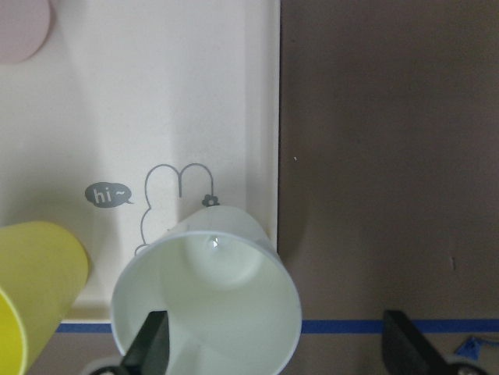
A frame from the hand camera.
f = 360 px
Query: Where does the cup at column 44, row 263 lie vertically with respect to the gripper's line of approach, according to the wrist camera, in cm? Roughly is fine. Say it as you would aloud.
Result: up by two centimetres
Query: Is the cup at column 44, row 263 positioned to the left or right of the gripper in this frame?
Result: left
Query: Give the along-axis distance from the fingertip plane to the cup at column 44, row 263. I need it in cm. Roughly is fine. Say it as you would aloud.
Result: two centimetres
